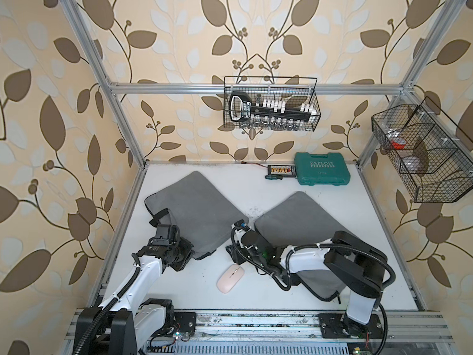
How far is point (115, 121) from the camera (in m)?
1.038
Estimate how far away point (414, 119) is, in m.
0.855
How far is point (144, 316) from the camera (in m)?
0.580
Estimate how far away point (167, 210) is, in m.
0.986
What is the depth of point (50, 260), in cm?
67.8
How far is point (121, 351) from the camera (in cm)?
40.5
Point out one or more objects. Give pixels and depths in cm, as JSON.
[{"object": "green plastic tool case", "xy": [331, 169], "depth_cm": 114.3}, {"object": "black socket holder rail", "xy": [241, 109], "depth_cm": 86.8}, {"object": "red item in basket", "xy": [398, 143], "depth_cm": 82.1}, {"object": "black screwdriver bit set", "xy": [275, 172], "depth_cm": 117.4}, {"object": "aluminium base rail", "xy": [226, 327], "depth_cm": 76.3}]
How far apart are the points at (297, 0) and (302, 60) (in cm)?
18.6
